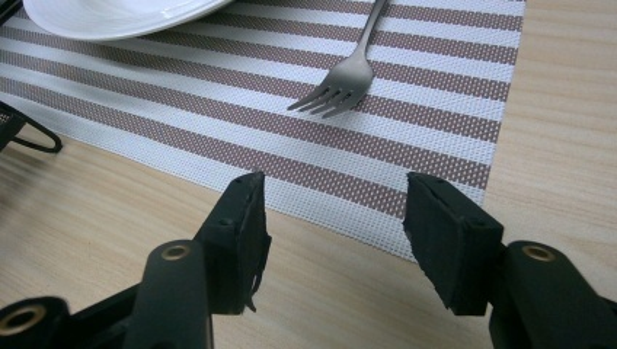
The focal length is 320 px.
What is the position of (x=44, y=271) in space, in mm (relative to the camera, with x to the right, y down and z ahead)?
(-126, 47, 150)

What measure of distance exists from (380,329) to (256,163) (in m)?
0.089

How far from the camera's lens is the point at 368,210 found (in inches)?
5.20

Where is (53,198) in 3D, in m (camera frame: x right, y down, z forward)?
(-0.138, 0.013, 0.169)

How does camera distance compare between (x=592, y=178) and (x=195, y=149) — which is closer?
(x=592, y=178)

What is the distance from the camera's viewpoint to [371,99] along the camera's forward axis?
15.7 centimetres

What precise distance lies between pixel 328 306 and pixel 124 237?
0.102 m

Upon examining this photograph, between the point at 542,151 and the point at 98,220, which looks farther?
the point at 98,220

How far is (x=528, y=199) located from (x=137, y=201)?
17.5cm

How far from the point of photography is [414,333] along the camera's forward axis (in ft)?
0.359

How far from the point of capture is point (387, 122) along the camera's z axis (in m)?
0.149

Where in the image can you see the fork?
[342, 83]

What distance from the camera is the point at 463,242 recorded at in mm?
67

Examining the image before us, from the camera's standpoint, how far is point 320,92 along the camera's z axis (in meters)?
0.158

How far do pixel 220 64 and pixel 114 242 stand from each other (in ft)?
0.373

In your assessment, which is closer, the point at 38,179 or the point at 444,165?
the point at 444,165

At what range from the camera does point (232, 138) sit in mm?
163

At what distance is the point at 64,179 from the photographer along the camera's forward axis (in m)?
0.174

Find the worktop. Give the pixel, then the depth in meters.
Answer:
(109, 211), 0.158 meters
